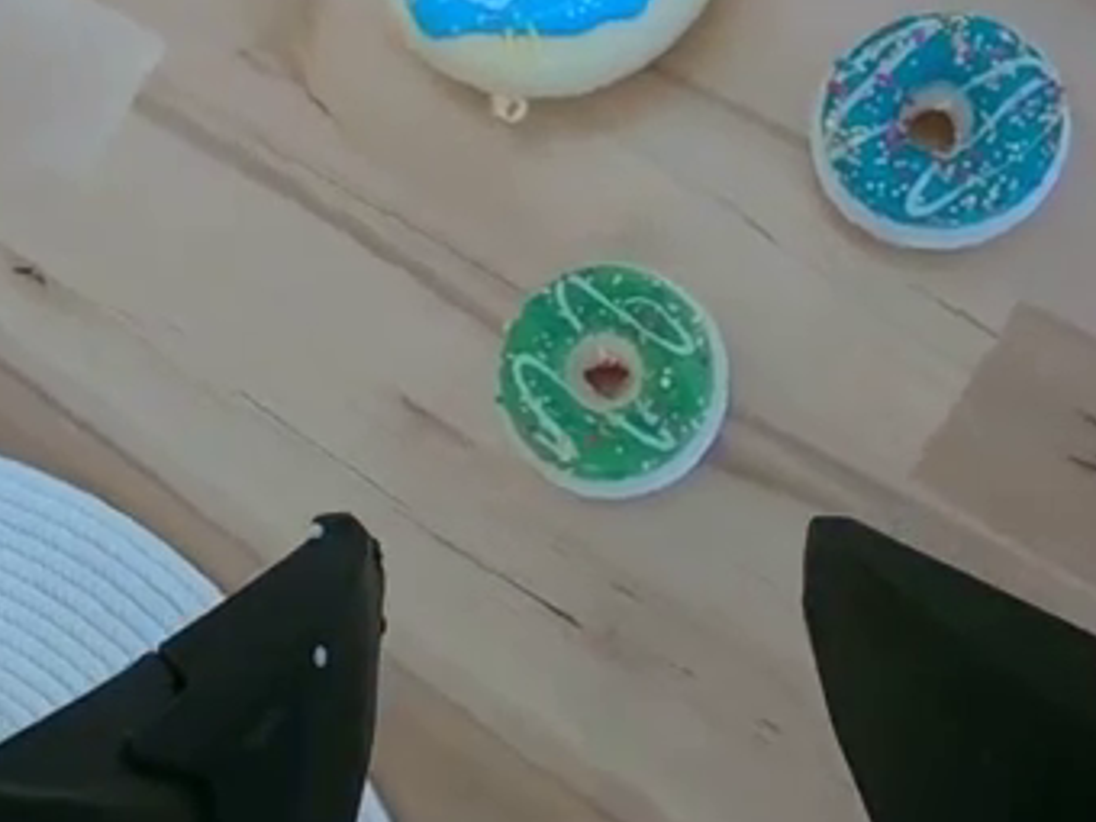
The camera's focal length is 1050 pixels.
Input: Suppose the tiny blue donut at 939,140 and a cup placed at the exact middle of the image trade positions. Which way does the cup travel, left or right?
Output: Right.
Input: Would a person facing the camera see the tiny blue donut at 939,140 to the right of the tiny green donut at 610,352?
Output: No.
